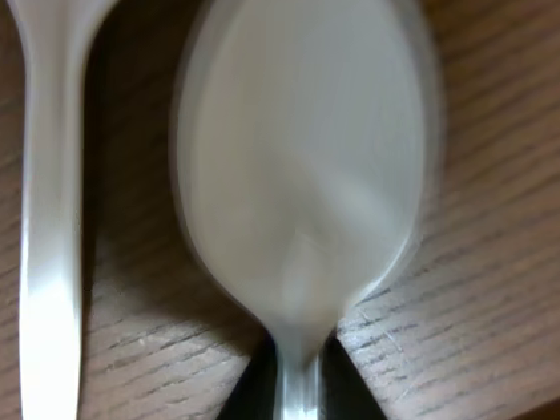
Need depth of the spot at pixel (178, 39) from the camera. In inches, please. Format: JSON
Answer: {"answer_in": 2.7}
Given 2 in, is the spot at pixel (326, 192) nearer the camera than that? Format: JSON
Answer: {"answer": false}
how far is it the spot at pixel (129, 156) to the spot at pixel (9, 360)
In inches, please. Format: JSON
Answer: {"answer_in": 2.2}
Please tell me the depth of the spot at pixel (125, 418) as seen from the camera. In inches, please. Format: JSON
Answer: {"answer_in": 4.0}
At what distance from the camera does the spot at pixel (9, 360) appear? In inches, please. Format: JSON
Answer: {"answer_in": 3.7}
What distance is the spot at pixel (33, 53) from the camera at? In inches, please. Format: JSON
Answer: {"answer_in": 2.6}
Which is closer to where the photo was taken from, the spot at pixel (204, 410) or the spot at pixel (129, 156)? Format: JSON
Answer: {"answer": "spot at pixel (129, 156)"}
Length of the straight line joining the spot at pixel (33, 53) and the spot at pixel (178, 39)? In inches, please. Format: JSON
Answer: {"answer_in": 0.9}
